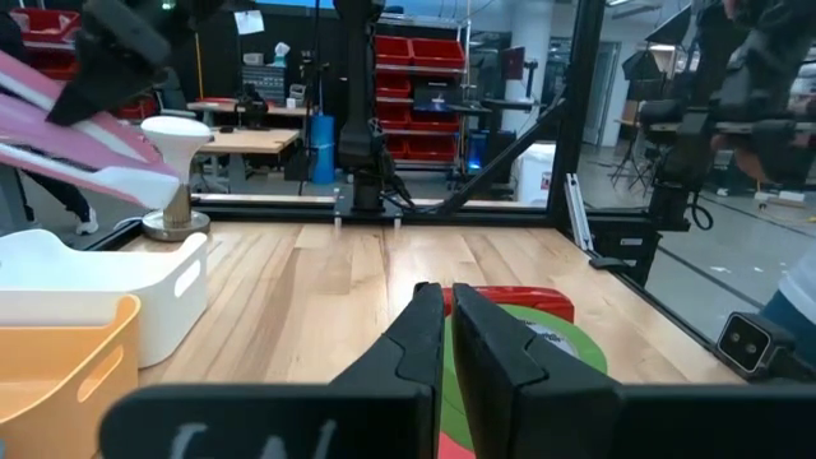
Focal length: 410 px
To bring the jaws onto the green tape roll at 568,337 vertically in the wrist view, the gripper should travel 122 mm down.
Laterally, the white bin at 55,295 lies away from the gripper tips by 287 mm to the left.
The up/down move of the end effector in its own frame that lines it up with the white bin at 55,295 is 98 mm down.
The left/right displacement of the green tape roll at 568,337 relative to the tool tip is 106 mm to the right.
